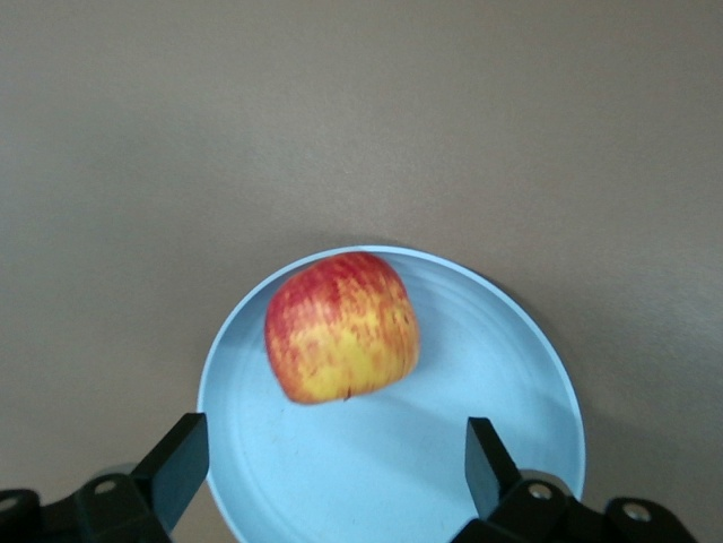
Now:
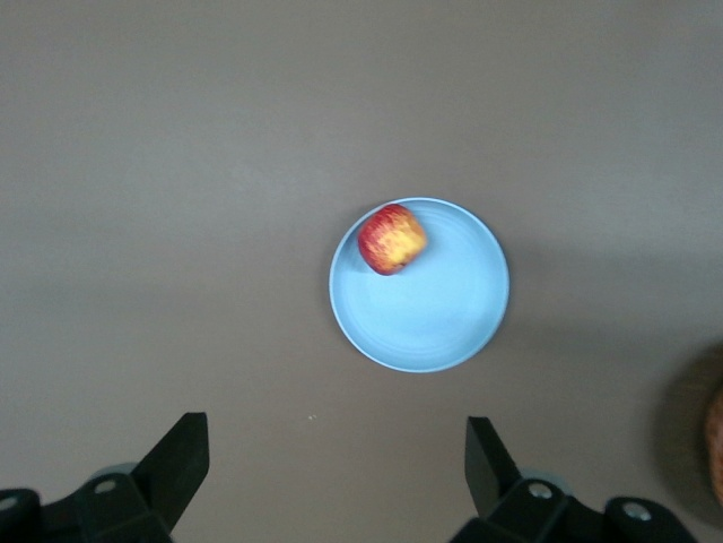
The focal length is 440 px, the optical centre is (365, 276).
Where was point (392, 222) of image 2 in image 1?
[339, 302]
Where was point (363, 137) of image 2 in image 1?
[364, 94]
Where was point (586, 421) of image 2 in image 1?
out of view
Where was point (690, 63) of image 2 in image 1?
out of view
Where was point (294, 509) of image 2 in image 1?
out of view
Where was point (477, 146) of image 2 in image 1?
[604, 182]
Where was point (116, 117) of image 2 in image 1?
out of view
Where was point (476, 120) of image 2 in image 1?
[621, 122]
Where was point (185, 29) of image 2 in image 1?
out of view
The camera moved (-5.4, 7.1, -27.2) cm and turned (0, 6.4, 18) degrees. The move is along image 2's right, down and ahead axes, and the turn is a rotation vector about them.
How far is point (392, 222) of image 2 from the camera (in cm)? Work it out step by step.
In image 1: (339, 302)
Lens distortion: small
With the camera's turn undone = (339, 302) rotated by (0, -6.4, -18) degrees = (299, 317)
Disparity in y = 317 - 222 = 95 px
Pixels from centre = 317 - 276 = 41 px
Depth = (focal length * move down - pixels from centre * move ahead) / disparity = (440 * 7.1 - 41 * (-27.2)) / 95 = (3124 - (-1115.2)) / 95 = 4239.2 / 95 = 44.6 cm
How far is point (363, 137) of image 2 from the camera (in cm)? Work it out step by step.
In image 1: (364, 94)
Lens distortion: small
With the camera's turn undone = (364, 94) rotated by (0, -6.4, -18) degrees = (258, 109)
Disparity in x = 258 - 363 = -105 px
Pixels from centre = 258 - 365 = -107 px
Depth = (focal length * move right - pixels from centre * move ahead) / disparity = (440 * (-5.4) - (-107) * (-27.2)) / (-105) = (-2376 - 2910.4) / (-105) = -5286.4 / (-105) = 50.3 cm
